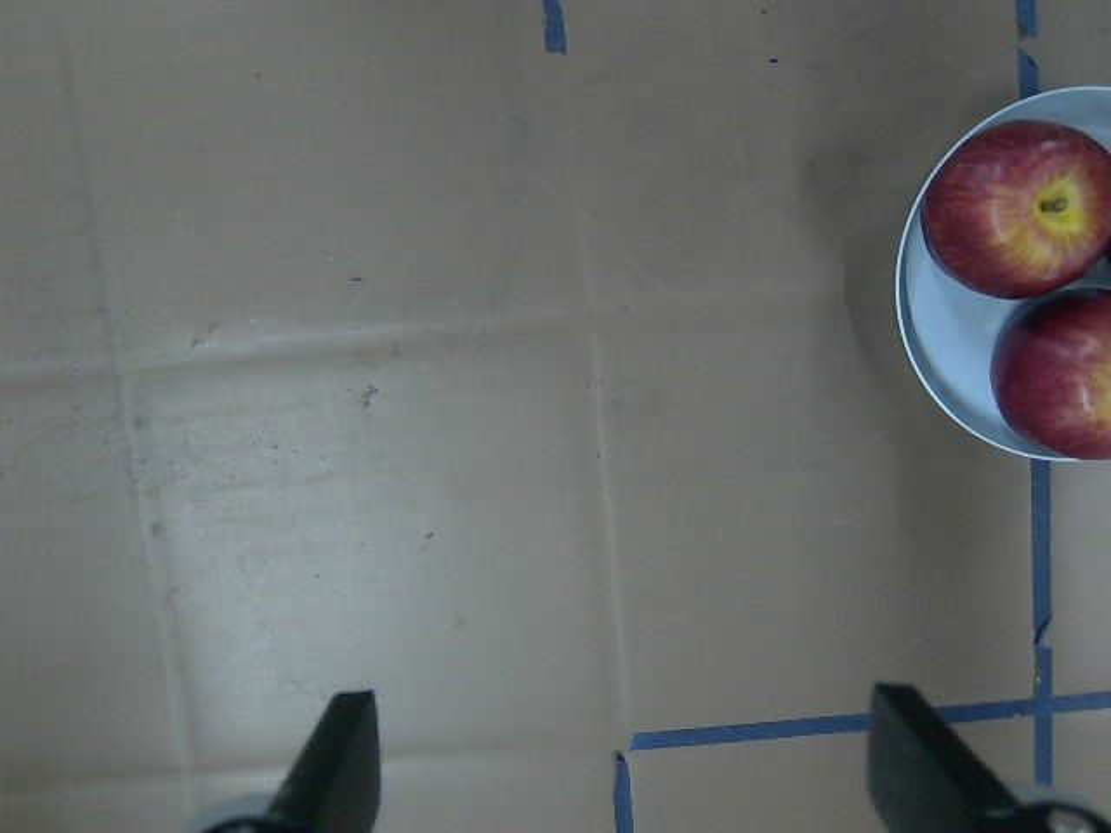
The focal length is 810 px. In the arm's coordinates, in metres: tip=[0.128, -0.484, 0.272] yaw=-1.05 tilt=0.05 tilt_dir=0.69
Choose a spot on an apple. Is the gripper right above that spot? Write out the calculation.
Apple: at (1016, 207)
Going straight down, the gripper lands at: (590, 496)
Gap right in the picture ≈ 0.181 m
Gap up in the picture ≈ 0.133 m
Picture right, in the arm's axes = (cos(yaw), sin(yaw)) = (cos(-1.05), sin(-1.05)) = (0.498, -0.867)
Picture up, in the arm's axes = (-sin(yaw), cos(yaw)) = (0.867, 0.498)
Move = gap right × picture right + gap up × picture up = 0.181 × (0.498, -0.867) + 0.133 × (0.867, 0.498) = (0.205, -0.091) m
New position = tip + move = (0.128, -0.484) + (0.205, -0.091) = (0.333, -0.575) m
Length of the move = √(0.205² + (-0.091)²) = 0.224 m
Lined up (within 0.02 m)? 0.224 ≥ 0.02, so no
